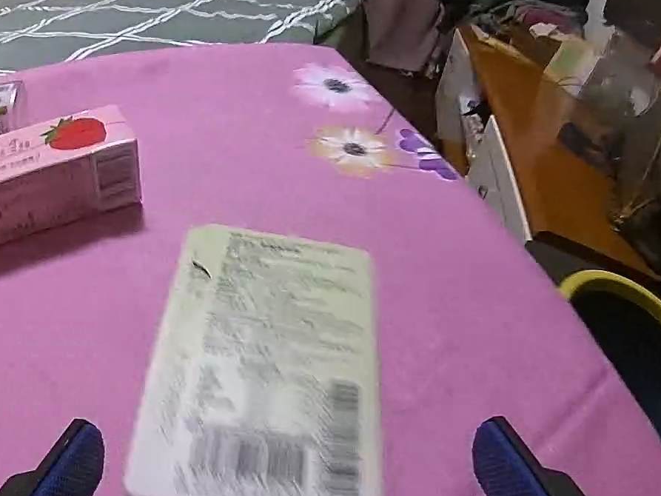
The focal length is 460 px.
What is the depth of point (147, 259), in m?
0.209
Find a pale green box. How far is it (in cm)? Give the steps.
Position in the image: (269, 376)
Edges: (148, 369), (380, 408)
Apparent span = √((380 − 148)² + (408 − 369)²) = 235 px
Real span ≈ 7.4 cm
Distance from the camera = focal length × real span ÷ apparent span = 460 × 7.4 ÷ 235 = 14.5 cm
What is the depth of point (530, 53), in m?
1.432
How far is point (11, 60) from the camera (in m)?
0.787
